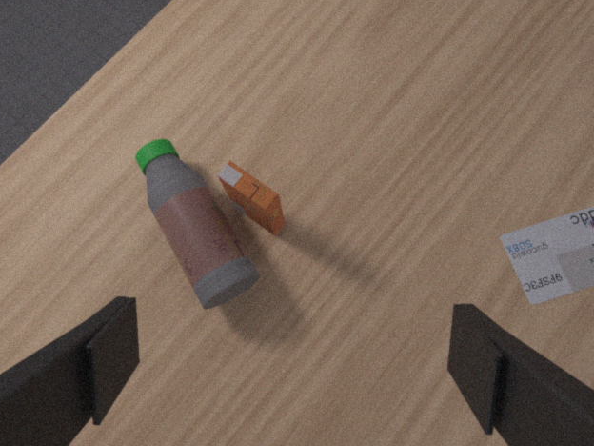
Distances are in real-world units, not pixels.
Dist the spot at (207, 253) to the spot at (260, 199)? 5cm.
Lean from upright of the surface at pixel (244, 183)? 90°.
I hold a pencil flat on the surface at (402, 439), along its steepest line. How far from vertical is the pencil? 90°.
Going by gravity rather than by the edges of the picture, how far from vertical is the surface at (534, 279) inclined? 90°.
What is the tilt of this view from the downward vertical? 16°.
